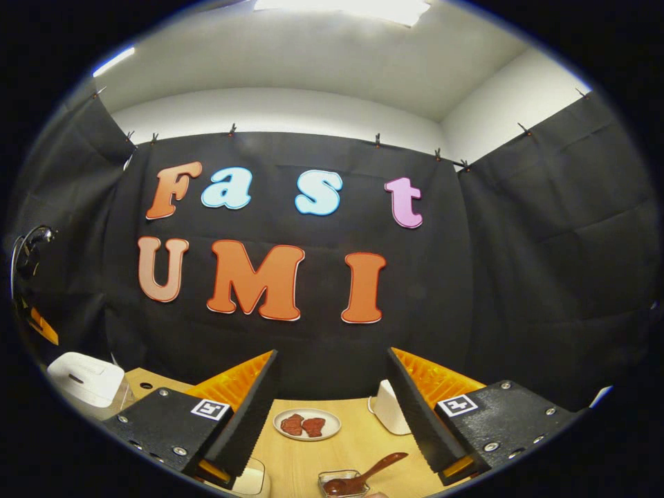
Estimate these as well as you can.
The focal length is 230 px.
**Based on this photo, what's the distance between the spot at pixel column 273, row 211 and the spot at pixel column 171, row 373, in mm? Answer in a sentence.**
The direct distance between the spot at pixel column 273, row 211 and the spot at pixel column 171, row 373 works out to 979 millimetres.

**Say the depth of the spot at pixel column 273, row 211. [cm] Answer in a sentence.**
The spot at pixel column 273, row 211 lies at roughly 87.8 centimetres from the camera.

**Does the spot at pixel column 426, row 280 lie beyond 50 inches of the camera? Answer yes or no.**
No.

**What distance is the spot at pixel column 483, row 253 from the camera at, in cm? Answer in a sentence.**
The distance from the camera to the spot at pixel column 483, row 253 is 87.1 centimetres.

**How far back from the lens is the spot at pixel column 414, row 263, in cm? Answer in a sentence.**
The camera is separated from the spot at pixel column 414, row 263 by 92.1 centimetres.

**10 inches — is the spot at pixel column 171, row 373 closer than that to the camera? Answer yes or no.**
No.

